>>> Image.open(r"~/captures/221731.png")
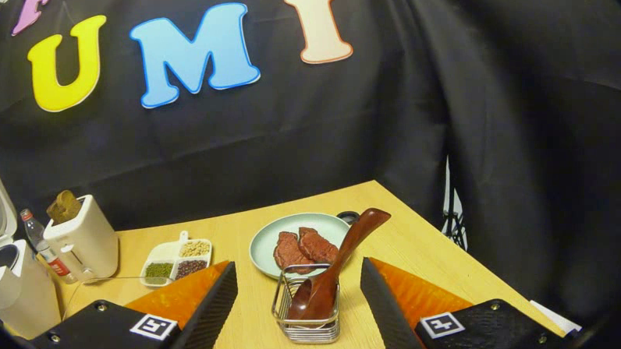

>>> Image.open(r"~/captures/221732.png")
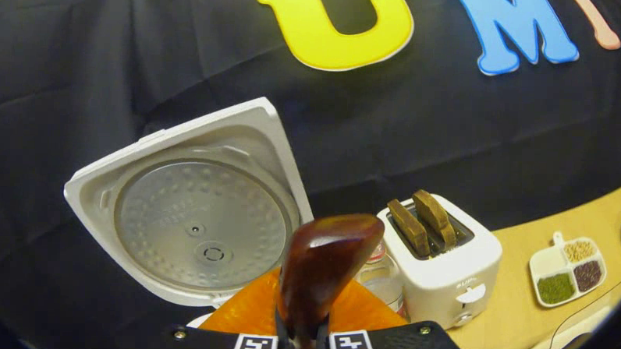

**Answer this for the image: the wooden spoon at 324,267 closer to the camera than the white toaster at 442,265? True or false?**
True.

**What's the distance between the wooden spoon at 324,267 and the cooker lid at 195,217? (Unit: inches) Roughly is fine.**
7 inches.

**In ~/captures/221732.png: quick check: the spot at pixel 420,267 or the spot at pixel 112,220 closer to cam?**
The spot at pixel 112,220.

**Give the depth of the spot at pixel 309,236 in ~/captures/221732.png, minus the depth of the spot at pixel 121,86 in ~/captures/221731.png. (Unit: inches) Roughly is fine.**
-17 inches.

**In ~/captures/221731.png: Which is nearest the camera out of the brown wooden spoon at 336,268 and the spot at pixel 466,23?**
The brown wooden spoon at 336,268.

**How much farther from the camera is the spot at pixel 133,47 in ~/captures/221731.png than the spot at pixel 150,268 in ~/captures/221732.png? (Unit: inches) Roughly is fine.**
11 inches.

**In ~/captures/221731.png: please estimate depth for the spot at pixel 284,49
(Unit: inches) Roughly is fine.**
24 inches.

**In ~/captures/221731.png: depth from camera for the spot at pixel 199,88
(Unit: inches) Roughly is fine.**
23 inches.

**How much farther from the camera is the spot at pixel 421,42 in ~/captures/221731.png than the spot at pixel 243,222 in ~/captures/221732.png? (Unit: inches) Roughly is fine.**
17 inches.

